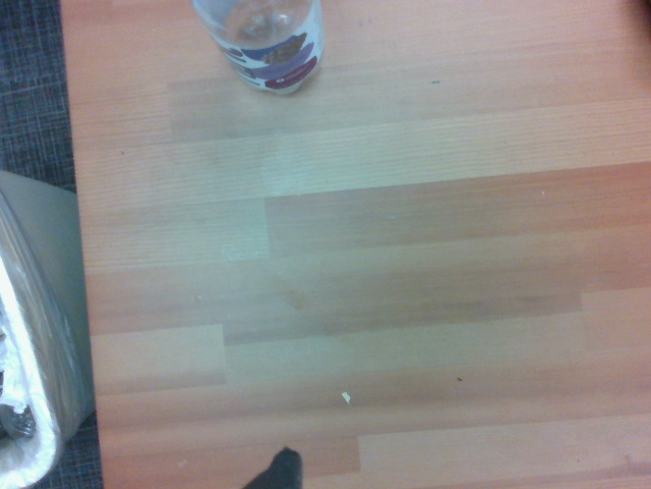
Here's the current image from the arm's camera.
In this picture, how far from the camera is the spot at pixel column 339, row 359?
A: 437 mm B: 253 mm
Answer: A
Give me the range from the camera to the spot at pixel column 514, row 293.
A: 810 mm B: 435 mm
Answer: B
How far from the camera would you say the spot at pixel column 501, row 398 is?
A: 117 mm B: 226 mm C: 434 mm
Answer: C
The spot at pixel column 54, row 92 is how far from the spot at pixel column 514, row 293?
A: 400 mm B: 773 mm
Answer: B
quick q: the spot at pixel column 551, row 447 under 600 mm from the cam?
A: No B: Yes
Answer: B
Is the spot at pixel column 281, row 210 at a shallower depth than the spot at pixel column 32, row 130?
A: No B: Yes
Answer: B
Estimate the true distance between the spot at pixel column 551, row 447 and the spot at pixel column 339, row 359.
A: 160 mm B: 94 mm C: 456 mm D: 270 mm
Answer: A
